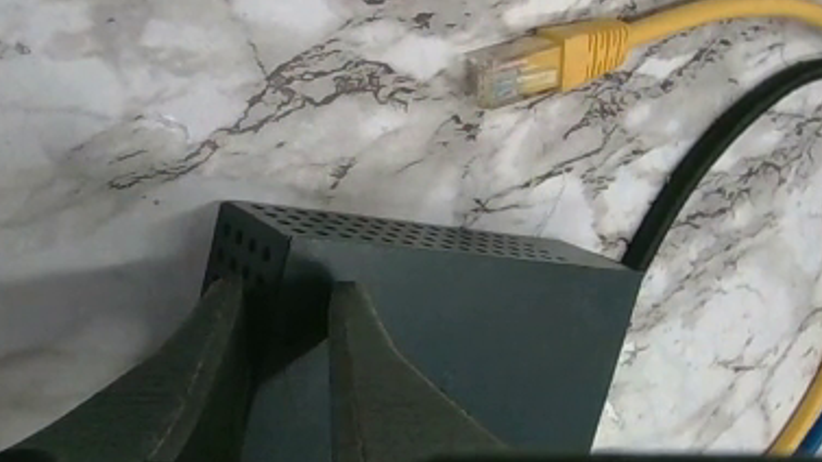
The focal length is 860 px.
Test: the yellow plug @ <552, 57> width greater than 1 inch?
No
